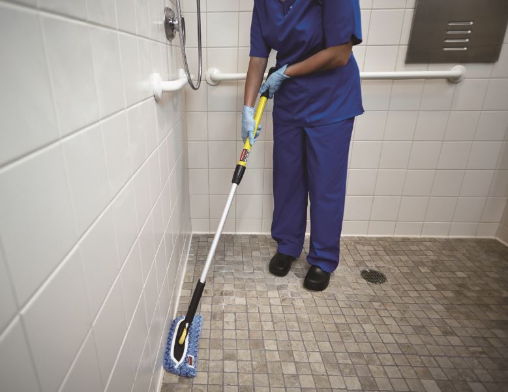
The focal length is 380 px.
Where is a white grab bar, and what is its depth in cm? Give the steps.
Location: (396, 75)
Endpoints: (206, 77), (464, 73)
Span in pixels = √((464 - 206)² + (77 - 73)²) = 258 px
True span ≈ 114.6 cm
Depth = focal length × true span / span in pixels = 380 × 114.6 / 258 = 168.8 cm
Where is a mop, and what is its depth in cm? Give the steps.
Location: (192, 321)
Endpoints: (176, 373), (272, 67)
Span in pixels = √((272 - 176)² + (373 - 67)²) = 321 px
True span ≈ 108.3 cm
Depth = focal length × true span / span in pixels = 380 × 108.3 / 321 = 128.2 cm
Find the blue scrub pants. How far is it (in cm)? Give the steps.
Location: (312, 179)
Endpoints: (308, 262), (313, 127)
Span in pixels = √((313 - 308)² + (262 - 127)²) = 135 px
True span ≈ 56.4 cm
Depth = focal length × true span / span in pixels = 380 × 56.4 / 135 = 158.8 cm
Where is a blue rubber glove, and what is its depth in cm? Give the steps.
Location: (249, 125)
Endpoints: (246, 105), (251, 145)
Span in pixels = √((251 - 246)² + (145 - 105)²) = 40 px
True span ≈ 15.9 cm
Depth = focal length × true span / span in pixels = 380 × 15.9 / 40 = 151.1 cm
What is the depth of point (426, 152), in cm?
187.1
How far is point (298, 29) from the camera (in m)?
1.342
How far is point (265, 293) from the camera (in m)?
1.579
